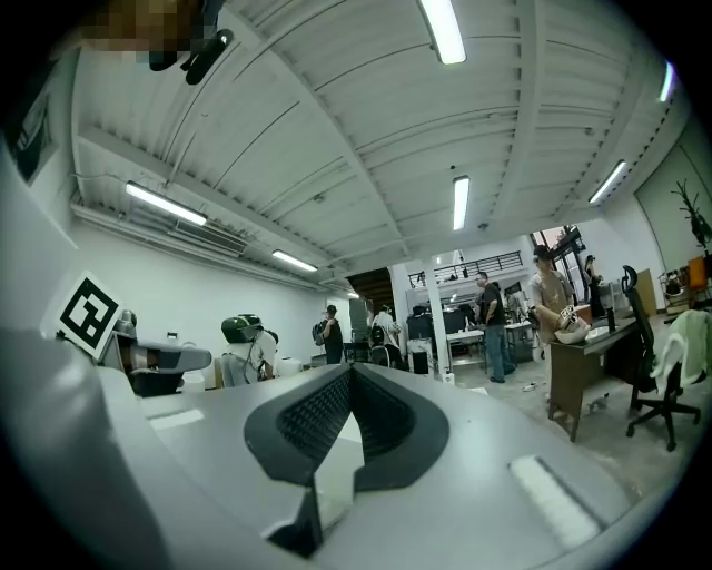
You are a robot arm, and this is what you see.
Q1. Need to know the nearer one: pixel <334, 134> or pixel <208, 264>. Answer in a sentence.
A1. Looking at pixel <334, 134> and pixel <208, 264>, what sits nearer the lens is pixel <334, 134>.

Q2. Need the farther of pixel <320, 244> and pixel <339, 154> from the camera. Answer in a sentence.
A2. In terms of distance to the camera, between pixel <320, 244> and pixel <339, 154> the larger belongs to pixel <320, 244>.

Q3. Depth estimate for pixel <285, 202>, please. Round it. Answer in a sentence.
A3. The distance between the lens and pixel <285, 202> is 2.1 m.

Q4. Of pixel <348, 352> and pixel <211, 290>, which is a longer way from the camera? Answer in a sentence.
A4. For pixel <348, 352> versus pixel <211, 290>, the deeper object is pixel <348, 352>.

Q5. How far apart are pixel <348, 352> and pixel <285, 202> in real space, point to point? Round it. Answer in a sentence.
A5. Pixel <348, 352> and pixel <285, 202> are 3.5 m apart.

